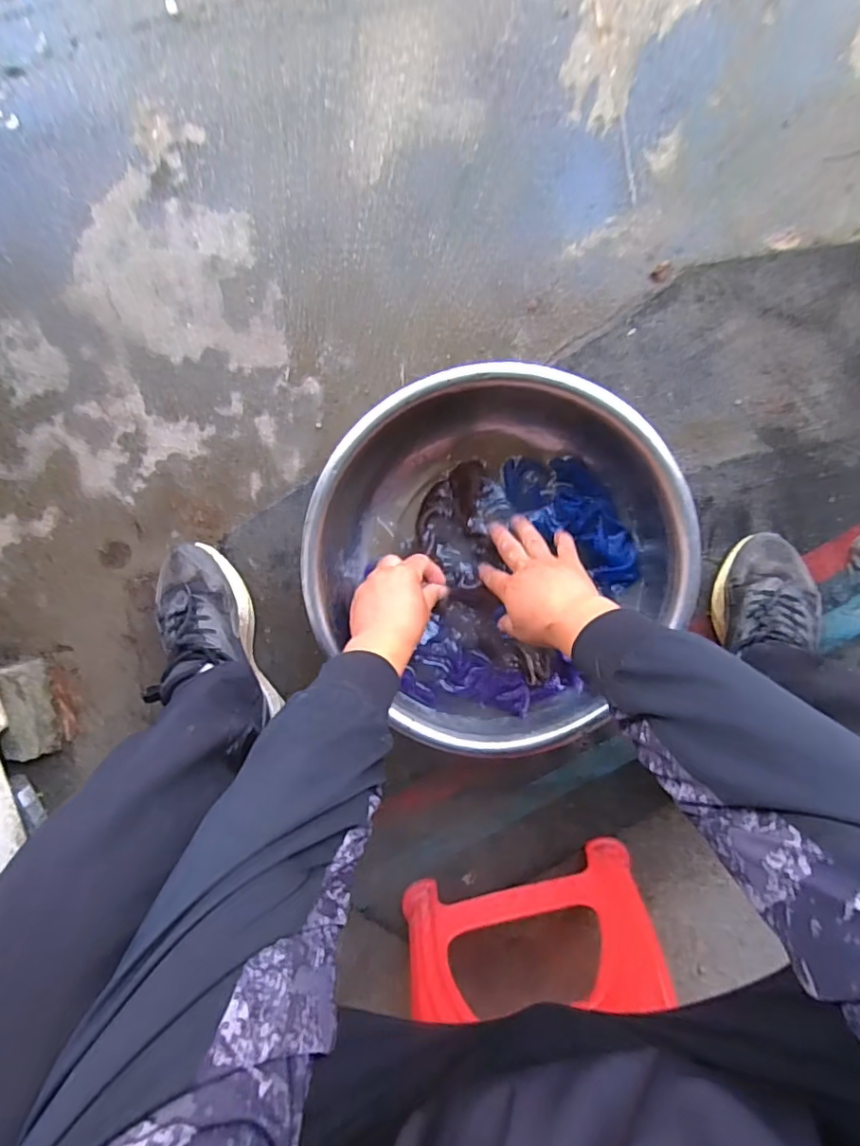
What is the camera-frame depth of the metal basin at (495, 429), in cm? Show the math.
Opposite edges: (300, 560), (701, 560)
Actual size parallel to the image plane ≈ 46.1 cm
Size in the image = 701 - 300 = 401 px
Focal length ≈ 560 px
Depth = focal length * actual size / size in the image = 560 * 46.1 / 401 = 64.4 cm
